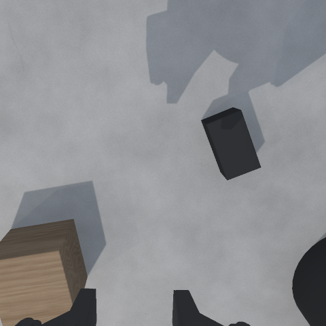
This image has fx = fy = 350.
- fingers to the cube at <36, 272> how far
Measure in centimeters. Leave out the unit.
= 10.2
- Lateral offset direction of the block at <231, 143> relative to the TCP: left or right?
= right
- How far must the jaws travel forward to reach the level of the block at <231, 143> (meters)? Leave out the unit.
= 0.102
